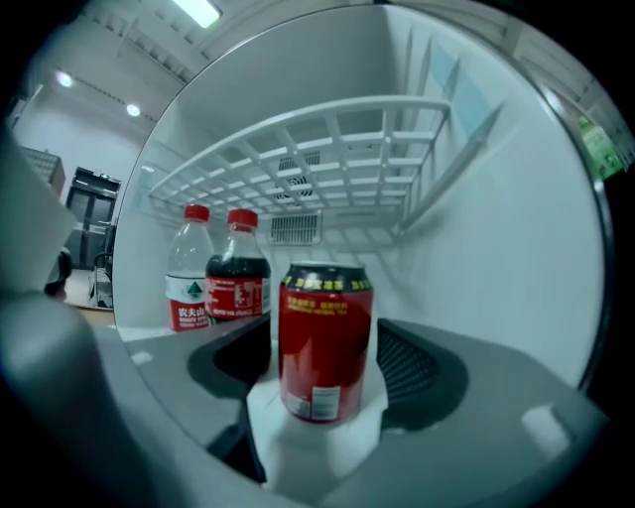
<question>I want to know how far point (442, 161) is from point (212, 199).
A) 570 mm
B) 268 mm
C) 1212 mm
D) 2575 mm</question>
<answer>B</answer>
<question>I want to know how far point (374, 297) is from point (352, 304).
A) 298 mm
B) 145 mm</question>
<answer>B</answer>
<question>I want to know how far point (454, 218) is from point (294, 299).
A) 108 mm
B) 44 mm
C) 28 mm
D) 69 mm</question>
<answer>A</answer>
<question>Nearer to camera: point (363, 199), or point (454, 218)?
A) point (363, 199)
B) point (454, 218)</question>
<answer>B</answer>
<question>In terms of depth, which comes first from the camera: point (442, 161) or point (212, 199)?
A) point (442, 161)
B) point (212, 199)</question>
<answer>A</answer>
